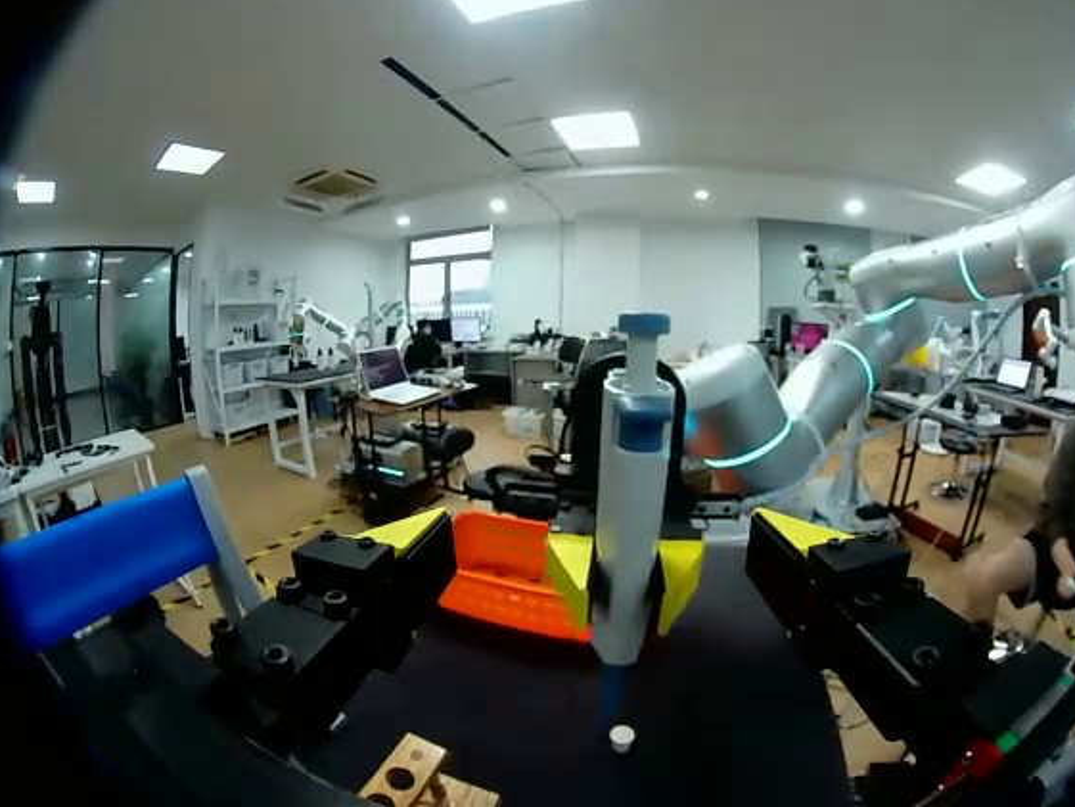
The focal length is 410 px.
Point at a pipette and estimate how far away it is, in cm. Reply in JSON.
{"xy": [629, 482], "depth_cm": 13.3}
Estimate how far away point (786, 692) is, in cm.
29.5
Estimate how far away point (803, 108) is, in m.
2.125
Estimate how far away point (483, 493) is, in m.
1.749
